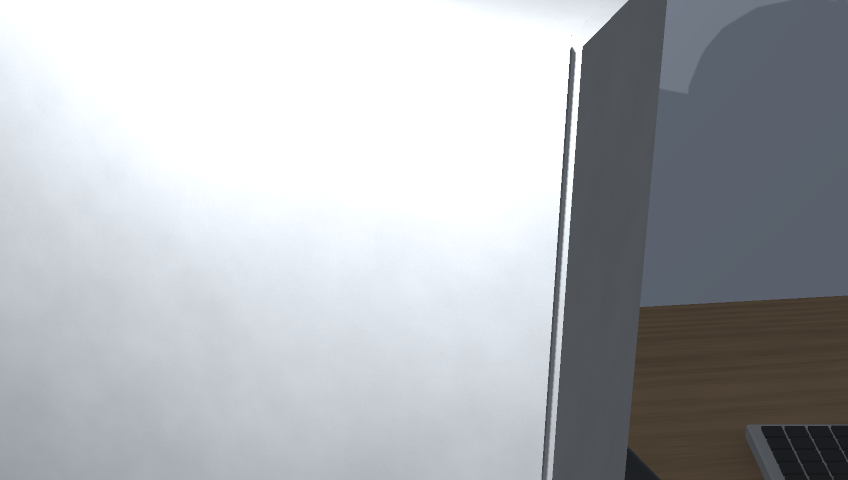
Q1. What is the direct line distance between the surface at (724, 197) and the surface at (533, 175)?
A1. 43 inches.

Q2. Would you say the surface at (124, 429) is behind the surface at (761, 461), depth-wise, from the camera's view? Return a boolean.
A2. False

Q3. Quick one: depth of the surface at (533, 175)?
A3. 31 inches.

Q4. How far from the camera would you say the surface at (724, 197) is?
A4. 72 inches.

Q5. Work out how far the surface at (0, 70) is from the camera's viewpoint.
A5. 34 inches.

